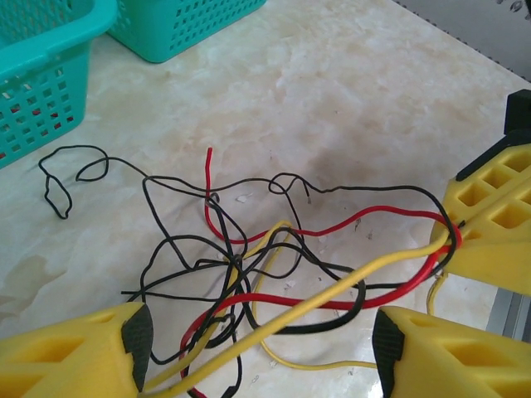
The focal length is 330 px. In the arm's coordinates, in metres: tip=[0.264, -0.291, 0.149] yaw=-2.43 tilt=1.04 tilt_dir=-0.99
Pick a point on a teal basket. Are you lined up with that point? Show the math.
Teal basket: pixel (46, 35)
Spot straight below the gripper: (215, 367)
Gap right in the picture ≈ -0.112 m
Gap up in the picture ≈ 0.144 m
Picture right, in the arm's axes = (cos(yaw), sin(yaw)) = (cos(-2.43), sin(-2.43)) = (-0.757, -0.653)
Picture up, in the arm's axes = (-sin(yaw), cos(yaw)) = (0.653, -0.757)
Move = gap right · picture right + gap up · picture up = -0.112 · (-0.757, -0.653) + 0.144 · (0.653, -0.757) = (0.179, -0.036) m
New position = tip + move = (0.264, -0.291) + (0.179, -0.036) = (0.443, -0.327) m
Length of the move = √(0.179² + (-0.036)²) = 0.183 m
Lined up (within 0.02 m)? 0.183 ≥ 0.02, so no
